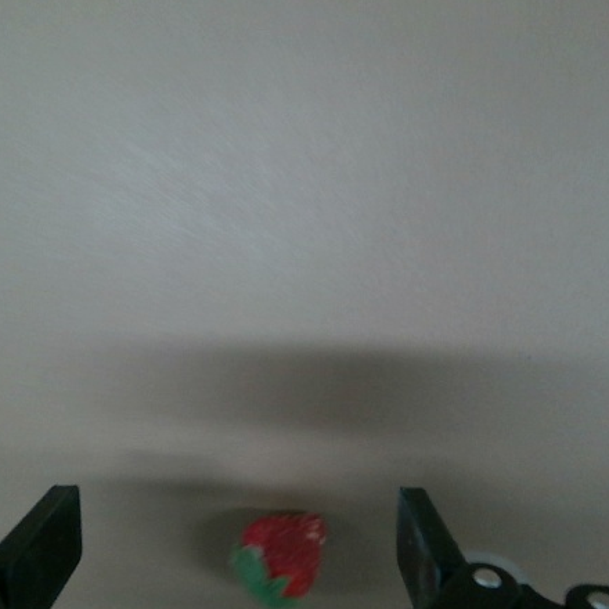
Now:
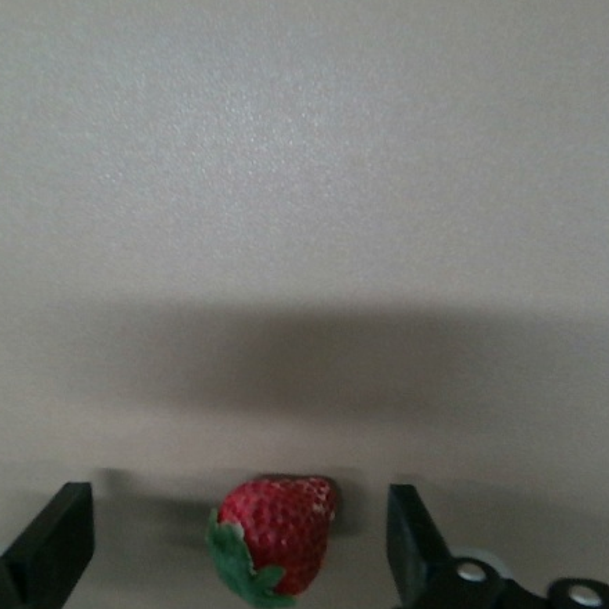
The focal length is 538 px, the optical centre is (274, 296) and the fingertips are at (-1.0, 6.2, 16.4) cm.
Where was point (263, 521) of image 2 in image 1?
[276, 545]
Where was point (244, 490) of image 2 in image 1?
[259, 523]
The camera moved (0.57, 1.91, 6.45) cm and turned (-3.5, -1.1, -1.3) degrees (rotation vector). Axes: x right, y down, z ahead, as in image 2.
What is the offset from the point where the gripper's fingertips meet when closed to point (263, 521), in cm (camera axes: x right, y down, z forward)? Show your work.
Same point in image 1: (276, 545)
Lens distortion: small
Without the rotation = (276, 545) rotated by (3.5, 1.1, 1.3) degrees = (281, 506)
Shift in x = 281 − 263 = 18 px
Pixels from centre = 281 − 274 = 7 px
Depth = (focal length × move right − pixels from centre × move ahead) / shift = (538 × 0.57 − 7 × 6.45) / 18 = (306.66 − 45.15) / 18 = 261.51 / 18 = 14.5 cm
Right of the camera = (x − centre x) × depth / focal length = (263 − 274) × 14.5 / 538 = -0.3 cm
Down from the camera = (y − centre y) × depth / focal length = (521 − 296) × 14.5 / 538 = 6.1 cm
From the fingertips = (right, down, depth) − fingertips = (-0.3, 6.1, 14.5) − (-1.0, 6.2, 16.4) = (0.7, -0.1, -1.9) cm
Would the fingertips close on that exact spot? yes
